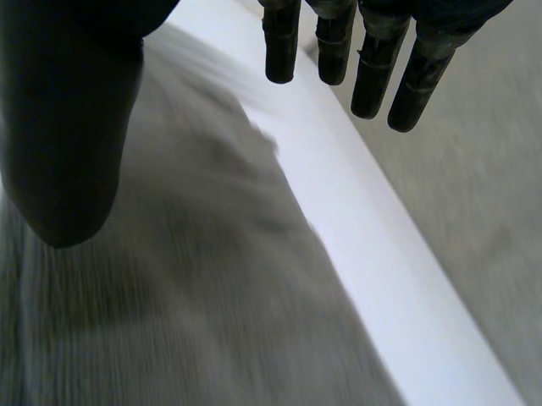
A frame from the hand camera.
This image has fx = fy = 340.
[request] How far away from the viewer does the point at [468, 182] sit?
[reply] 572mm
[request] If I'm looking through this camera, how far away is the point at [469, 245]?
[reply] 561mm
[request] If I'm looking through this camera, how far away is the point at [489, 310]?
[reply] 532mm
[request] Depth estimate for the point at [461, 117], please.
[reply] 589mm
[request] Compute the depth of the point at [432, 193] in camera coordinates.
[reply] 609mm
